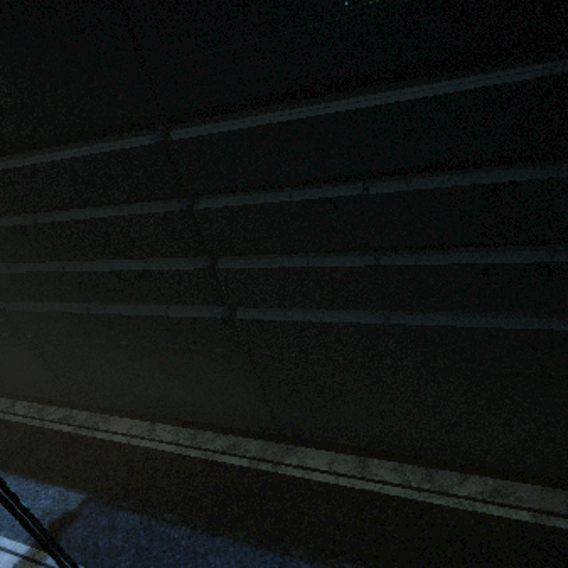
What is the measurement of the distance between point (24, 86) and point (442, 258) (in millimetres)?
6406

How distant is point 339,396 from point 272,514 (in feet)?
7.74

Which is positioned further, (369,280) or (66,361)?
(66,361)

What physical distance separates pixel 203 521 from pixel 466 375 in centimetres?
516

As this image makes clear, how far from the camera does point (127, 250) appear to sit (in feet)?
29.6

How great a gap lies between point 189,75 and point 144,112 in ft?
3.11

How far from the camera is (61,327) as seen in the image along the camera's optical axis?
11.2 m

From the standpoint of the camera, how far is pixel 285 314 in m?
8.38

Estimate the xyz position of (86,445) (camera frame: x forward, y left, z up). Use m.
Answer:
(11.73, 4.49, -3.70)

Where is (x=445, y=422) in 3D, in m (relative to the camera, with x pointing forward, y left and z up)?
(8.37, -2.58, -2.22)

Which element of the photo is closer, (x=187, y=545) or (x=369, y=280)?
(x=369, y=280)

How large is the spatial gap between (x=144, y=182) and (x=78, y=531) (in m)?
6.53

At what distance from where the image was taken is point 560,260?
6158 millimetres

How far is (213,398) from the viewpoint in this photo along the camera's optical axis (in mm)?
10650

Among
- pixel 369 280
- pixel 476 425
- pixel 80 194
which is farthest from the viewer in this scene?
pixel 80 194

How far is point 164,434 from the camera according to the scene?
37.4 ft

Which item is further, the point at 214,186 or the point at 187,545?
the point at 187,545

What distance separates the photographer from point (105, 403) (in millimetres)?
12615

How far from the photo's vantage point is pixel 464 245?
21.7 feet

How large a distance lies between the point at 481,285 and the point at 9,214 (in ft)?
27.2

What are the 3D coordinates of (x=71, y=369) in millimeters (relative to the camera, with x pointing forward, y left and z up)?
(12380, 4972, -2053)

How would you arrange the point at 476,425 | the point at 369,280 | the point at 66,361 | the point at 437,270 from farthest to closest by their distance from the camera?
the point at 66,361 > the point at 476,425 > the point at 369,280 > the point at 437,270

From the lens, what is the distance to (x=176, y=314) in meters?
9.41
